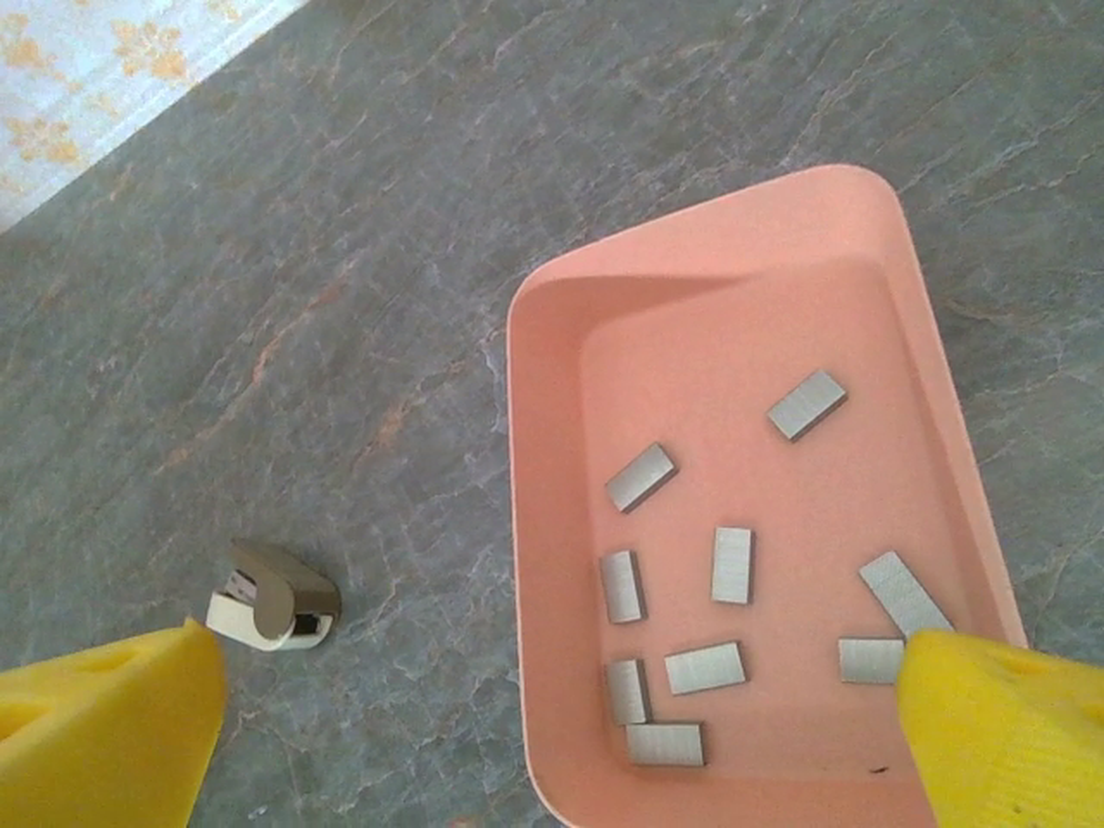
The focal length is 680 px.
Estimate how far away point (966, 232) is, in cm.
21.8
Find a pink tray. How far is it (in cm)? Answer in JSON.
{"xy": [544, 518], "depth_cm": 23.0}
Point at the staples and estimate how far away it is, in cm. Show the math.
Position in the image: (733, 566)
Edges: (729, 602), (734, 528)
Span in the image = sqrt((734 - 729)^2 + (602 - 528)^2) = 74 px
True span ≈ 2.4 cm
Distance from the camera = focal length * true span / span in the image = 680 * 2.4 / 74 = 22.1 cm
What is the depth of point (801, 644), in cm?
20.7
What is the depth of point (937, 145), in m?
0.23
